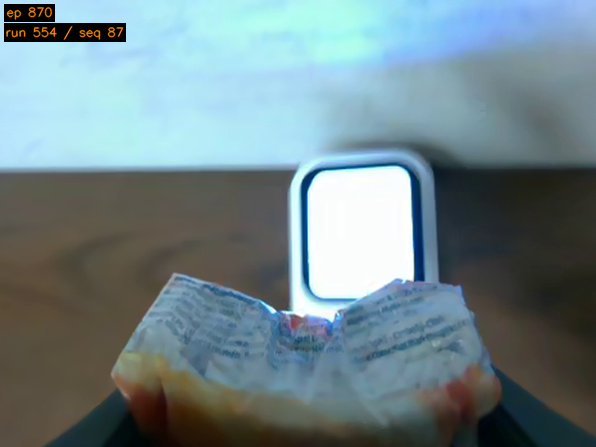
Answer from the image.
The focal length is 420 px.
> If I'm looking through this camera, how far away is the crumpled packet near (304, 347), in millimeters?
about 75 mm
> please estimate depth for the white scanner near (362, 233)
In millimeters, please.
about 246 mm
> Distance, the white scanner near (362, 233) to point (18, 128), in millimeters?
about 349 mm
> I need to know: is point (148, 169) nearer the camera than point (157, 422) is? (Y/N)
N
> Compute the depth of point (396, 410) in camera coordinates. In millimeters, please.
about 63 mm
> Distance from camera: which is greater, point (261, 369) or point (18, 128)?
point (18, 128)
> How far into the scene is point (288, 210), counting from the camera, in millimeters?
about 359 mm
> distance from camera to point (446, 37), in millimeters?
about 218 mm
